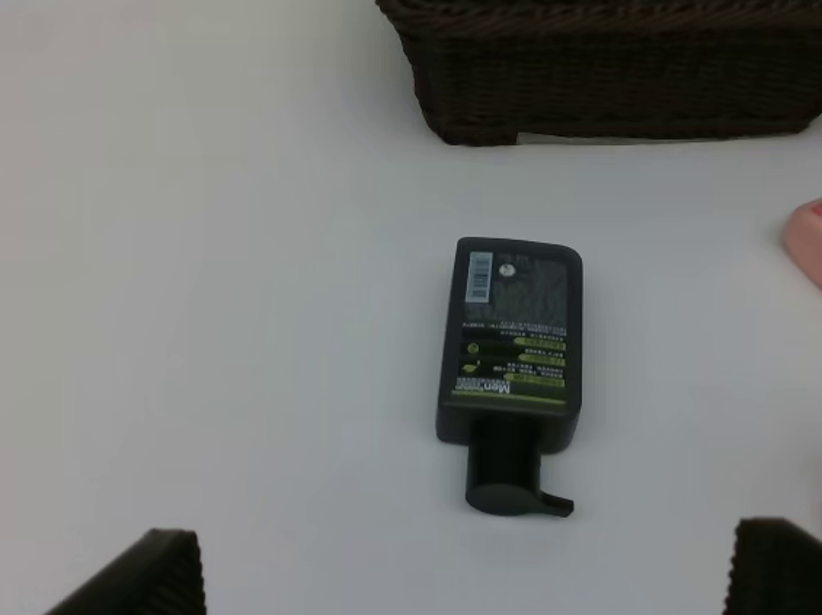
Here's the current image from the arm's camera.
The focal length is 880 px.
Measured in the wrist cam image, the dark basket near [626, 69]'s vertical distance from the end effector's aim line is 22 millimetres up.
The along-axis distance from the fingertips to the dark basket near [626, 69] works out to 387 millimetres.
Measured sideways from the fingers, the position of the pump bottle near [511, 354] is 30 millimetres to the right.
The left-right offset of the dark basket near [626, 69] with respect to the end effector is 97 millimetres to the right.
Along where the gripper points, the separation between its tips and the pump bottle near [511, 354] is 264 millimetres.
